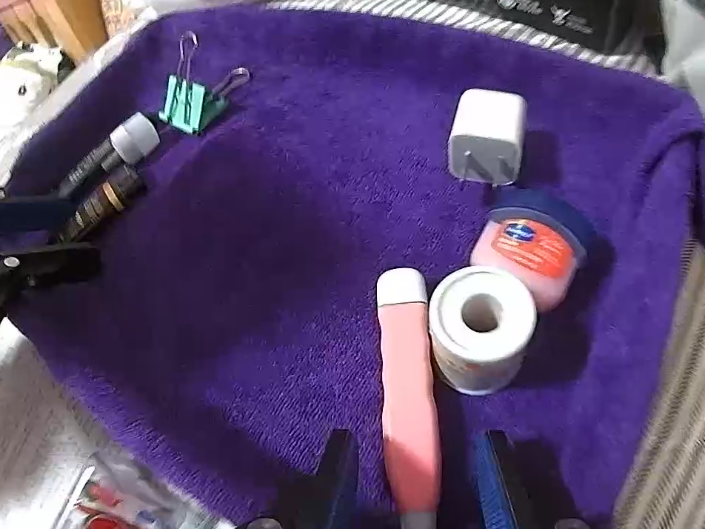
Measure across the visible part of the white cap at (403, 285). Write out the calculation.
True size ≈ 1.6 cm
Edges: (376, 288), (425, 284)
Apparent size = √((425 - 376)² + (288 - 284)²) = 49 px
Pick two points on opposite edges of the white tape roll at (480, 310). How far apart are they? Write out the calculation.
True size ≈ 2.7 cm
Edges: (429, 330), (533, 330)
Apparent size = 533 - 429 = 104 px
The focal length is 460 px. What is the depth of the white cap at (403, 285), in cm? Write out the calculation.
Depth = focal length · true size / apparent size = 460 · 1.6 / 49 = 15.0 cm
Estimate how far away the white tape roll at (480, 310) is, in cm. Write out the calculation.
Depth = focal length · true size / apparent size = 460 · 2.7 / 104 = 11.9 cm
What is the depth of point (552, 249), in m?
0.139
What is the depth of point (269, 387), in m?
0.148
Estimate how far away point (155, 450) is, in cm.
10.7
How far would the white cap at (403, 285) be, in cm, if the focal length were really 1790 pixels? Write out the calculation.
Depth = focal length · true size / apparent size = 1790 · 1.6 / 49 = 58.4 cm
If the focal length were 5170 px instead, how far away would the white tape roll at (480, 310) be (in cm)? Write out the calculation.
Depth = focal length · true size / apparent size = 5170 · 2.7 / 104 = 134.2 cm
